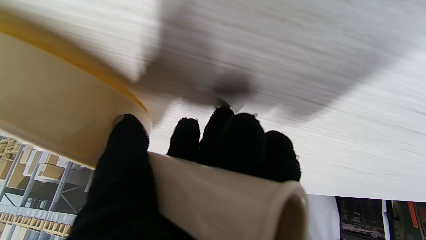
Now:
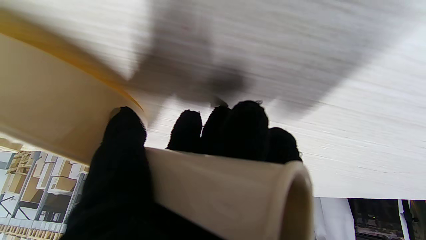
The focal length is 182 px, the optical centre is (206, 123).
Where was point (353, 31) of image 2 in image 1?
[330, 20]
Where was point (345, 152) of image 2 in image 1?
[328, 151]
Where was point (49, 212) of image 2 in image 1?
[36, 199]
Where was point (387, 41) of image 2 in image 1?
[366, 34]
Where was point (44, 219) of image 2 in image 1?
[30, 206]
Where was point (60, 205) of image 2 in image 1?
[46, 192]
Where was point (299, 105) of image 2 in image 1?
[279, 100]
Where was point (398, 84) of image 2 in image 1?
[379, 83]
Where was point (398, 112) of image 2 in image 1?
[379, 113]
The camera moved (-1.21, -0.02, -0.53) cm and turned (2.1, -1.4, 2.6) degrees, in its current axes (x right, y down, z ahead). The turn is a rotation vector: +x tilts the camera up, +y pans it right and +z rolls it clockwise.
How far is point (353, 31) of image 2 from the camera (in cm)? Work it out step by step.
Same point in image 1: (330, 20)
Lens distortion: small
Corrected for the turn = (330, 20) rotated by (-2.1, 1.4, -2.6) degrees = (329, 21)
Disparity in x = 329 − 353 = -24 px
Pixels from centre = 329 − 206 = 123 px
Depth = (focal length × move right − pixels from centre × move ahead) ÷ disparity = (182 × (-1.21) − 123 × (-0.53)) ÷ (-24) = (-220.22 − (-65.19)) ÷ (-24) = -155.03 ÷ (-24) = 6.5 cm
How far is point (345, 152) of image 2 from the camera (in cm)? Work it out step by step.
Same point in image 1: (328, 151)
Lens distortion: small
Corrected for the turn = (328, 151) rotated by (-2.1, 1.4, -2.6) degrees = (337, 153)
Disparity in x = 337 − 345 = -8 px, too small to triangulate
Depth ≈ 17.6 cm
